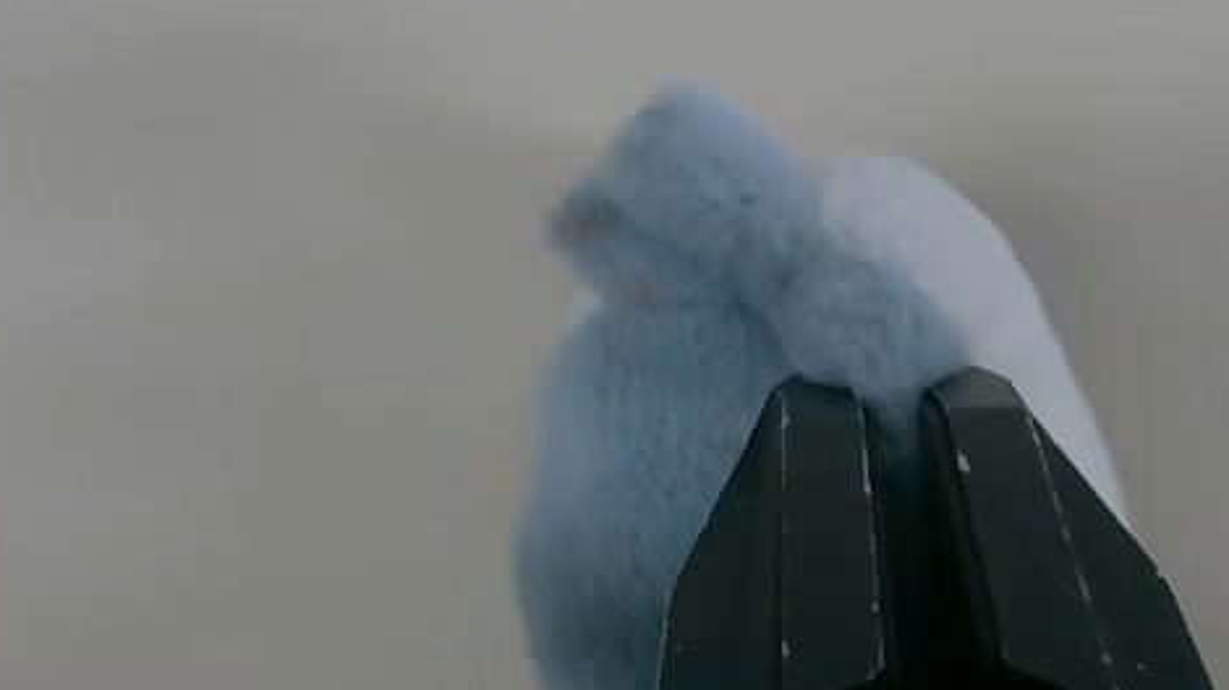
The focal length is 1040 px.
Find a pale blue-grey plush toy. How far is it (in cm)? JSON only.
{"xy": [741, 262], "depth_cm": 9.3}
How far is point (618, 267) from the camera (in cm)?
9.8
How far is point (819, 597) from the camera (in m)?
0.06
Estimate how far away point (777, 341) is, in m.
0.09
